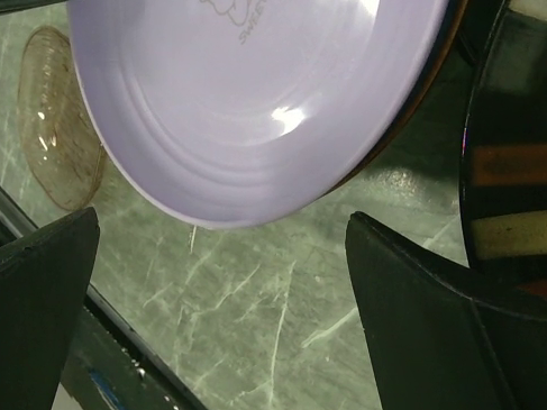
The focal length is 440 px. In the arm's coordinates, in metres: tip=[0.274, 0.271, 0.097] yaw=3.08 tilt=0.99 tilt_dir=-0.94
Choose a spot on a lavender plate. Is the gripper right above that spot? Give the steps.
Lavender plate: pixel (254, 36)
Where the gripper would land: (264, 207)
Error right in the image ≈ -0.026 m
Error up in the image ≈ 0.066 m
Image right, in the arm's axes = (cos(yaw), sin(yaw)) = (cos(3.08), sin(3.08)) = (-0.998, 0.062)
Image up, in the arm's axes = (-sin(yaw), cos(yaw)) = (-0.062, -0.998)
Move = error right × image right + error up × image up = -0.026 × (-0.998, 0.062) + 0.066 × (-0.062, -0.998) = (0.022, -0.067) m
Goal = tip + move = (0.274, 0.271) + (0.022, -0.067) = (0.296, 0.204) m
Length of the move = √(0.022² + (-0.067)²) = 0.071 m
Lined up (within 0.02 m)? 0.071 ≥ 0.02, so no
